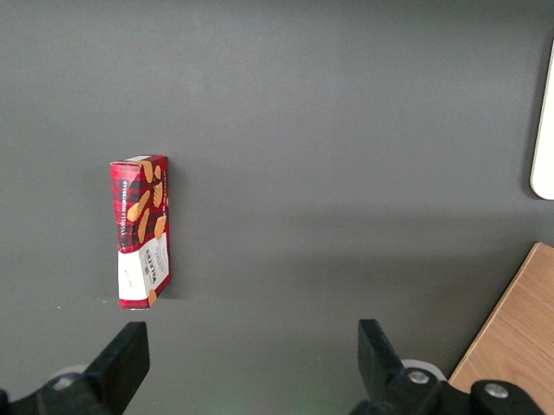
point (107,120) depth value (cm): 51.6
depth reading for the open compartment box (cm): open compartment box not visible
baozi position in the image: not visible
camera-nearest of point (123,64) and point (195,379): point (123,64)
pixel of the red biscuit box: (141,230)
